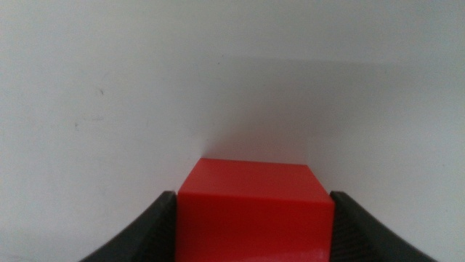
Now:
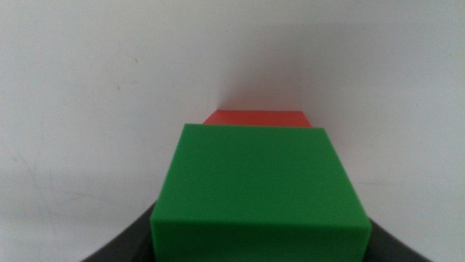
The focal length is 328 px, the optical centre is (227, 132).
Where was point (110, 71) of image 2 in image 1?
[67, 103]
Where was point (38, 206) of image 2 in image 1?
out of view
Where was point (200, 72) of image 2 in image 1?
[182, 110]
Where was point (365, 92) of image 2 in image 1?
[384, 146]
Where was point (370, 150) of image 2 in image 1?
[387, 216]
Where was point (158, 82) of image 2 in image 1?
[129, 120]
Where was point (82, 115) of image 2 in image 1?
[26, 157]
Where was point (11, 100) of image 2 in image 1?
out of view
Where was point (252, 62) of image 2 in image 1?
[248, 102]
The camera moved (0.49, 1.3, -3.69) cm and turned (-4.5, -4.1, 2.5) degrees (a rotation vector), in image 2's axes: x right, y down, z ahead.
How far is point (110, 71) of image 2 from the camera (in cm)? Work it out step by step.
Match in image 1: (67, 103)
Lens distortion: small
With the camera's turn undone = (67, 103) rotated by (4.5, 4.1, -2.5) degrees = (92, 85)
Disparity in x = 92 − 110 = -18 px
Pixels from centre = 92 − 227 = -135 px
Depth = (focal length × move right − pixels from centre × move ahead) / disparity = (328 × 0.49 − (-135) × (-3.69)) / (-18) = (160.72 − 498.15) / (-18) = -337.43 / (-18) = 18.7 cm
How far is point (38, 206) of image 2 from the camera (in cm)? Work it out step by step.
Match in image 1: out of view, so can't triangulate
Estimated depth ≈ 20.9 cm
